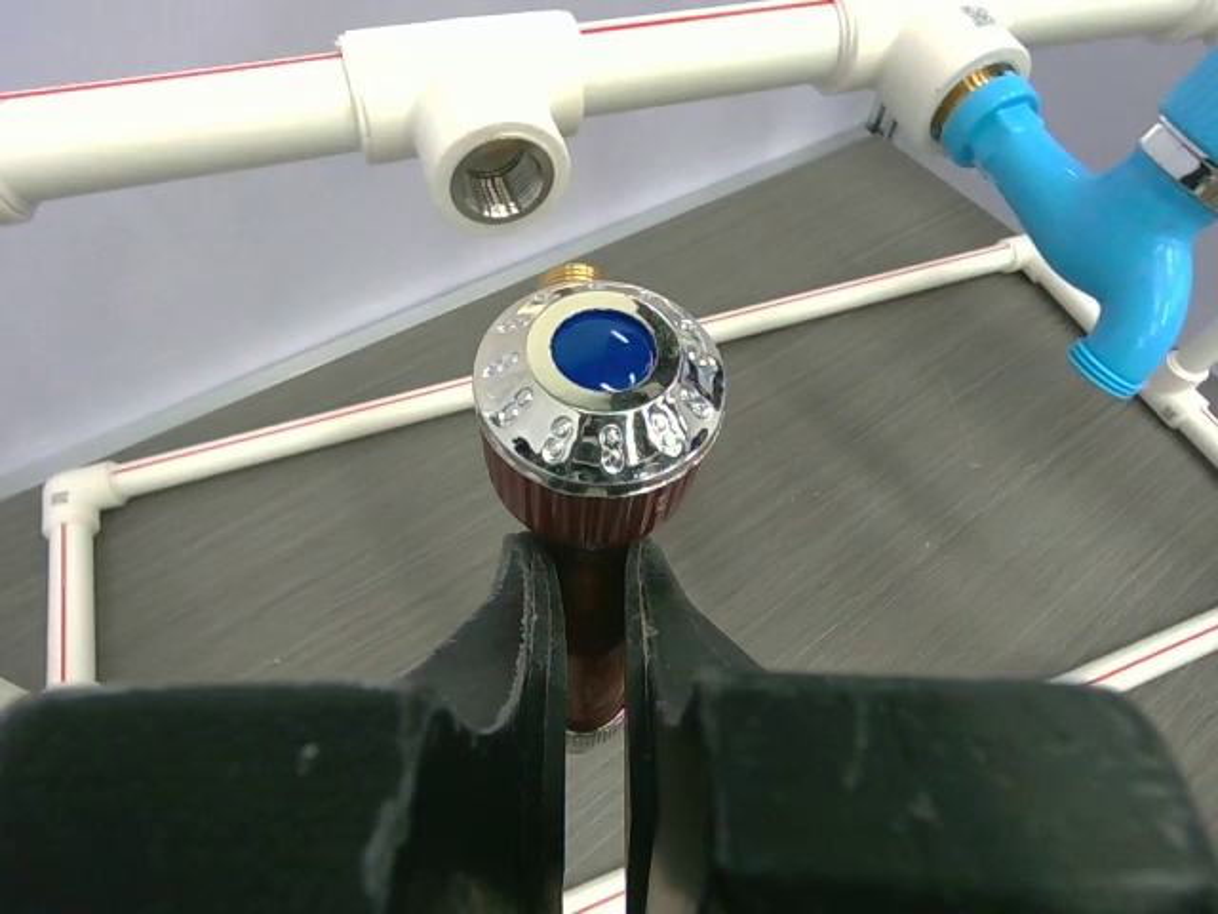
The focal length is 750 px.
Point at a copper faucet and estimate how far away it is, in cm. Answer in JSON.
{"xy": [604, 408], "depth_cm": 10.4}
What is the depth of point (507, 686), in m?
0.075
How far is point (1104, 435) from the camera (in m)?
0.646
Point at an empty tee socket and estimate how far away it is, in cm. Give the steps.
Location: (499, 176)
Opposite edges: (457, 208), (546, 154)
Size in pixels = sqrt((546 - 457)**2 + (208 - 154)**2) = 104 px
True size ~ 2.8 cm
Distance from the camera = focal length * true size / size in pixels = 750 * 2.8 / 104 = 20.2 cm
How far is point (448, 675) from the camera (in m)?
0.078
